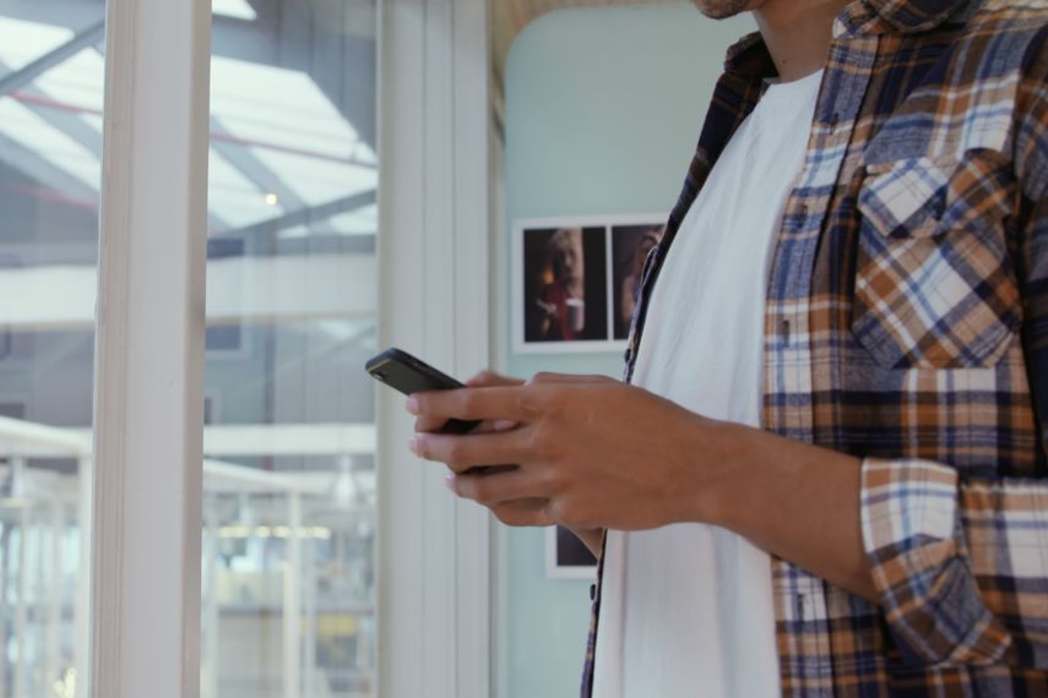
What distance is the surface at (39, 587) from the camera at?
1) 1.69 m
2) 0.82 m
1) 1.69 m
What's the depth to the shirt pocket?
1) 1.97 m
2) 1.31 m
2) 1.31 m
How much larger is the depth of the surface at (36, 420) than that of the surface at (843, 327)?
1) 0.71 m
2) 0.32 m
2) 0.32 m
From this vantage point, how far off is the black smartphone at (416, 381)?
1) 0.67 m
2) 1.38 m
2) 1.38 m
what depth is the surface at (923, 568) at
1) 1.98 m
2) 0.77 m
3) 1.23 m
3) 1.23 m
